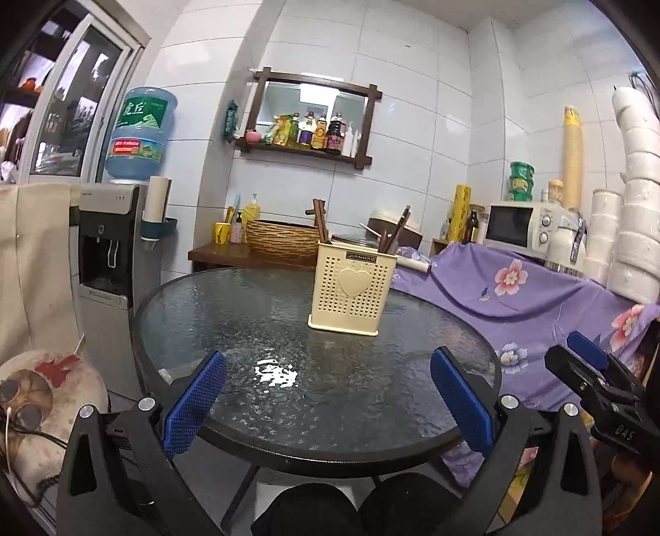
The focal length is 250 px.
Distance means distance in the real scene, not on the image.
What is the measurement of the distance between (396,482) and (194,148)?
4.144ft

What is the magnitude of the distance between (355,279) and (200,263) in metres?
0.832

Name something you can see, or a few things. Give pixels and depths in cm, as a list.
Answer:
- table (248,313): 46.8 cm
- caddy (351,299): 44.7 cm

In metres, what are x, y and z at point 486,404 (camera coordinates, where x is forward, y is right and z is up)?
(0.067, 0.054, -0.044)

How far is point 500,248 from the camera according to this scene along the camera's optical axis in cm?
102.4

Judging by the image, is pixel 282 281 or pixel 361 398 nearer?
pixel 361 398

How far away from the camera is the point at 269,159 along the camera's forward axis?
129.5cm

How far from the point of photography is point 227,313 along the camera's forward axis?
451 millimetres

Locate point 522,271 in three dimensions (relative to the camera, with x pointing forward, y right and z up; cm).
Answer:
(77.1, 74.3, 2.3)

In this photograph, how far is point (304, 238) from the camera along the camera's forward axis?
101.7 centimetres

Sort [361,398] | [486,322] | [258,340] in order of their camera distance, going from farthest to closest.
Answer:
[486,322] > [258,340] > [361,398]

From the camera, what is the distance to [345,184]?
1.383m

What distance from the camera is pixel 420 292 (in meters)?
0.979

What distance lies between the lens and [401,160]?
1.380 metres

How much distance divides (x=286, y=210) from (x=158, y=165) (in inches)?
29.54

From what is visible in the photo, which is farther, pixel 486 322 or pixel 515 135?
pixel 515 135

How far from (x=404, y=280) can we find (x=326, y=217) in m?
0.621

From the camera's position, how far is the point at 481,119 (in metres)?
1.228
